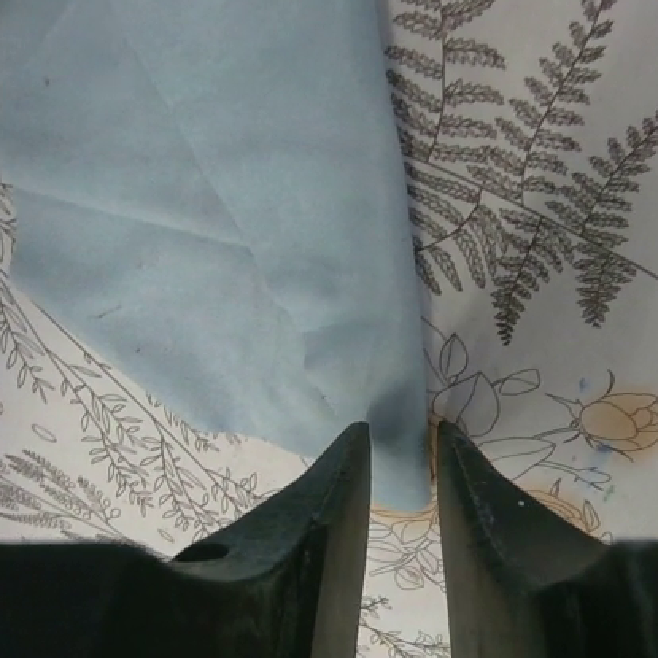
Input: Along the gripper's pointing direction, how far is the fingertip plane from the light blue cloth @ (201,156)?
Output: 3.7 cm.
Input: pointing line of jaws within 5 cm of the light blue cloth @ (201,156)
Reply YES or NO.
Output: NO.
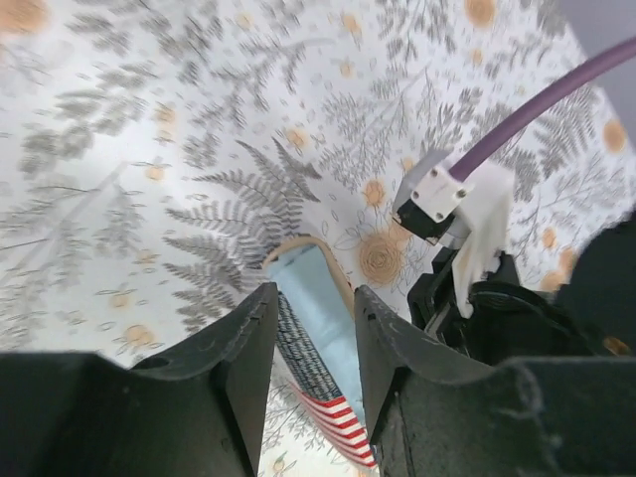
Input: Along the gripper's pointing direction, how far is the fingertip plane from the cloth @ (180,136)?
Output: 15.0 cm.
